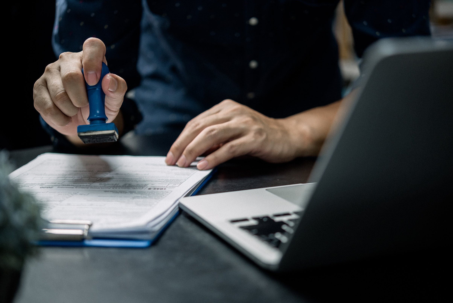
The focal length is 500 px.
**Question:** Looking at this photo, is the blue rubber stamp at 98,115 or the metal clipboard clip at 66,230 farther from where the picture was taken?
**Answer:** the blue rubber stamp

**Question:** Work out how far the white printed document at 108,191 is from the camera's viewpoint.
**Answer:** about 64.6 cm

**Question:** how long the blue rubber stamp at 98,115 is?
**Answer:** about 10.7 cm

**Question:** Roughly how far is the blue clipboard at 120,242 from the laptop keyboard at 269,227 in the actual scene?
**Answer:** about 15.3 cm

**Question:** Edge to edge, how wide is the blue rubber stamp at 98,115?
**Answer:** about 5.2 cm

